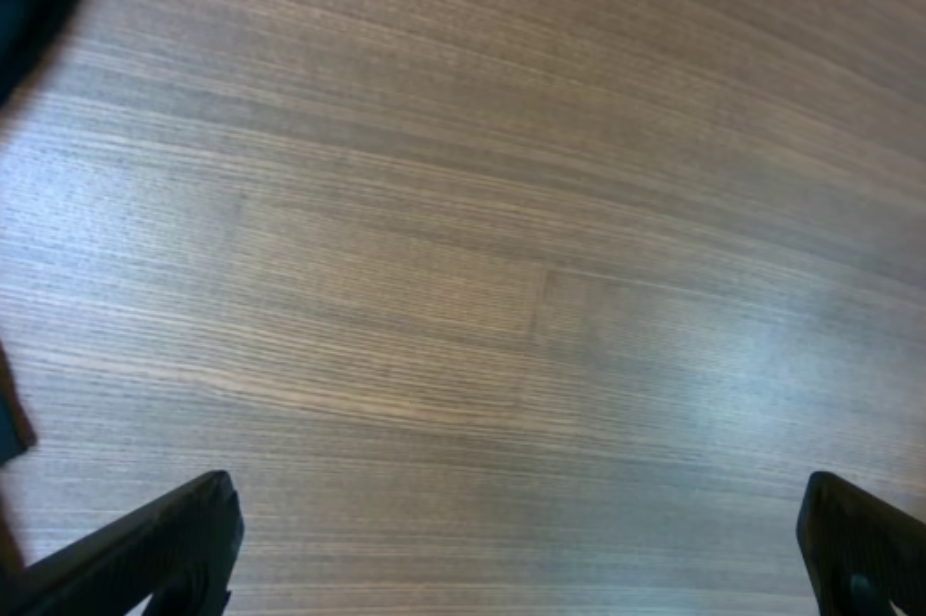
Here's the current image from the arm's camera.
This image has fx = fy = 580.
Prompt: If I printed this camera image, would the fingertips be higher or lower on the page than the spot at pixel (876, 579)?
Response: higher

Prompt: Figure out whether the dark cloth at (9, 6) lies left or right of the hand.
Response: left

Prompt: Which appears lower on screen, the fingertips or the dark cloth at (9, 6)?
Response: the fingertips

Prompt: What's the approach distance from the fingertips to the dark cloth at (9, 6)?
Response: 19.5 cm

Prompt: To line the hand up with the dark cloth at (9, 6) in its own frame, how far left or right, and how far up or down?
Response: left by 21.3 cm, up by 7.5 cm

